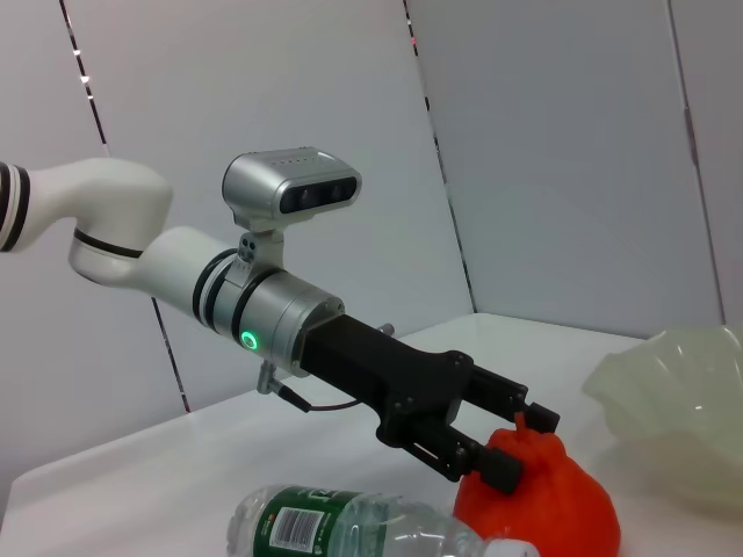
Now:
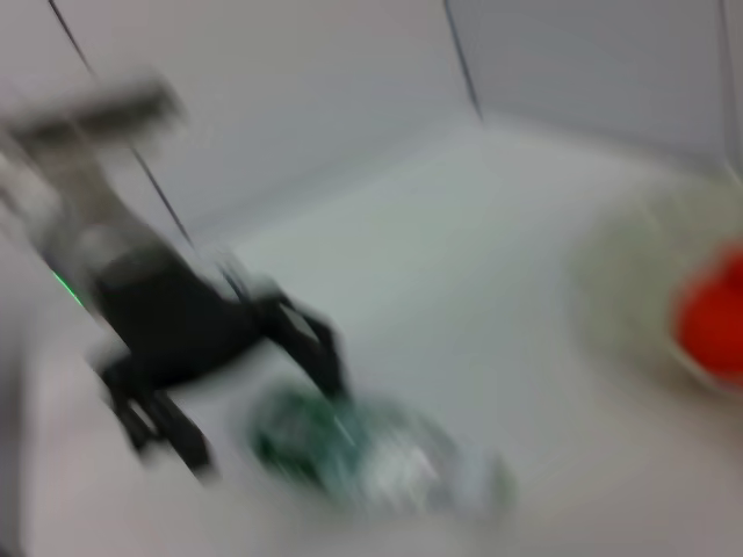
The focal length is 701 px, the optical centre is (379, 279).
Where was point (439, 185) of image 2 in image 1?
[430, 342]
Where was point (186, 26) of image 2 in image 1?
[215, 167]
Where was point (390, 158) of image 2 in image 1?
[385, 313]
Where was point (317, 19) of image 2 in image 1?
hidden
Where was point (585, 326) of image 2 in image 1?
[582, 439]
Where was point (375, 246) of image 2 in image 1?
hidden
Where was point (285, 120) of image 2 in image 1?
[291, 262]
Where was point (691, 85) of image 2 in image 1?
[674, 238]
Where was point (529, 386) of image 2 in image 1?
hidden
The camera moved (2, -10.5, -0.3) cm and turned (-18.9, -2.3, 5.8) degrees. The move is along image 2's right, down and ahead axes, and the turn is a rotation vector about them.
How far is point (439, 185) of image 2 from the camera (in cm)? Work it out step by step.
In image 1: (430, 342)
Lens distortion: small
With the camera's turn undone = (430, 342) rotated by (18.9, 2.3, -5.8) degrees = (455, 100)
Shift in y = 100 - 185 = -85 px
Pixels from centre = 100 - 279 = -179 px
Depth = (focal length × move down - pixels from centre × move ahead) / shift = (701 × (-10.5) - (-179) × (-0.3)) / (-85) = (-7360.5 - 53.7) / (-85) = -7414.2 / (-85) = 87.2 cm
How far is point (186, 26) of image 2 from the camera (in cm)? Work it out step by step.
In image 1: (215, 167)
Lens distortion: small
With the camera's turn undone = (215, 167) rotated by (18.9, 2.3, -5.8) degrees = (204, -72)
Shift in y = -72 - 26 = -98 px
Pixels from centre = -72 - 279 = -351 px
Depth = (focal length × move down - pixels from centre × move ahead) / shift = (701 × (-10.5) - (-351) × (-0.3)) / (-98) = (-7360.5 - 105.3) / (-98) = -7465.8 / (-98) = 76.2 cm
